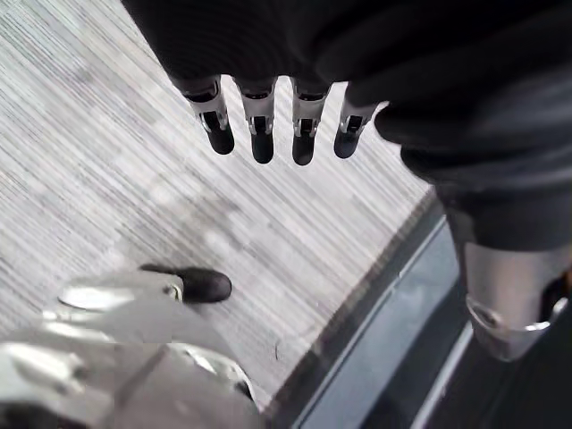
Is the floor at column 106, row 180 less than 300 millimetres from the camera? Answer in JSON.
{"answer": false}
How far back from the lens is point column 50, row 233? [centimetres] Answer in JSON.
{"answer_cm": 50.4}
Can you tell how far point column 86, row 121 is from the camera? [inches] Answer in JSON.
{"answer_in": 21.0}
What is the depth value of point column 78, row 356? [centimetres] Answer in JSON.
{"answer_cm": 16.7}
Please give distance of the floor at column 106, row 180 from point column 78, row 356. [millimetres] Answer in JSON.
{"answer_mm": 465}
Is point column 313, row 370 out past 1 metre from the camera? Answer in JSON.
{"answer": false}
